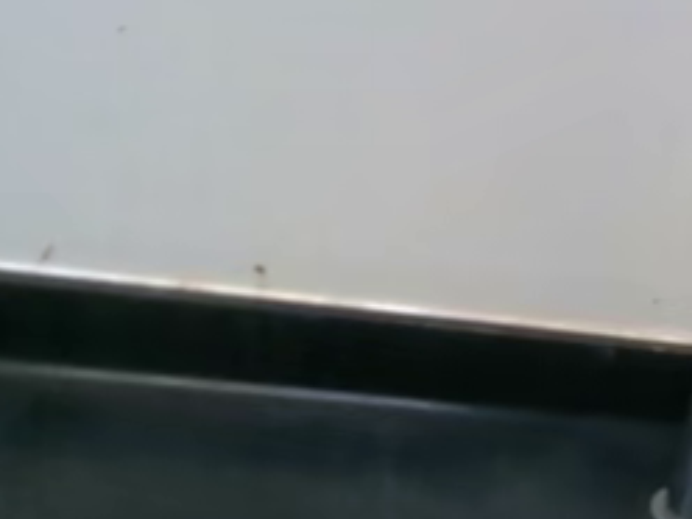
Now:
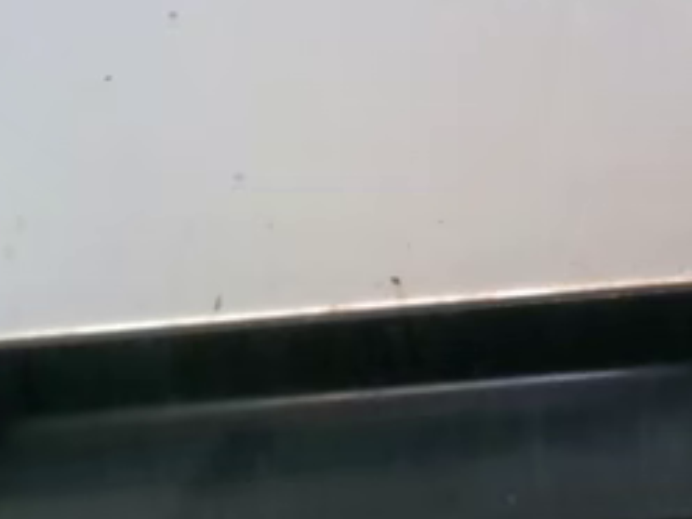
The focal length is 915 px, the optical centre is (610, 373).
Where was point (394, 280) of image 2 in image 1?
[258, 268]
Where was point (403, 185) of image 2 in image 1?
[287, 170]
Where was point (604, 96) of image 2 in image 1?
[520, 127]
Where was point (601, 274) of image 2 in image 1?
[480, 304]
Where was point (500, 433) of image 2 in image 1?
[348, 458]
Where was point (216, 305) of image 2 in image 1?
[44, 255]
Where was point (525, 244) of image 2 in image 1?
[408, 258]
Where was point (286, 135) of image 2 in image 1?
[165, 88]
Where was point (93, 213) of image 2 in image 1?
out of view
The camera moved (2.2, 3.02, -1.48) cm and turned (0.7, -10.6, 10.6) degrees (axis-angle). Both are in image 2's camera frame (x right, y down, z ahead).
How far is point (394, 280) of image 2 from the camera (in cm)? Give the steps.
Same point in image 1: (258, 268)
Lens distortion: small
Corrected for the turn = (258, 268) rotated by (-0.7, 10.6, -10.6) degrees = (429, 332)
Shift in y = 332 − 280 = 52 px
Pixels from centre = 332 − 373 = -41 px
Depth = (focal length × move down − pixels from centre × move ahead) ÷ shift = (915 × 3.02 − (-41) × (-1.48)) ÷ 52 = (2763.3 − 60.68) ÷ 52 = 2702.62 ÷ 52 = 52.0 cm
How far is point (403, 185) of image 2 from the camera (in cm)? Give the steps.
Same point in image 1: (287, 170)
Lens distortion: small
Corrected for the turn = (287, 170) rotated by (-0.7, 10.6, -10.6) degrees = (439, 236)
Shift in y = 236 − 185 = 51 px
Pixels from centre = 236 − 373 = -137 px
Depth = (focal length × move down − pixels from centre × move ahead) ÷ shift = (915 × 3.02 − (-137) × (-1.48)) ÷ 51 = (2763.3 − 202.76) ÷ 51 = 2560.54 ÷ 51 = 50.2 cm
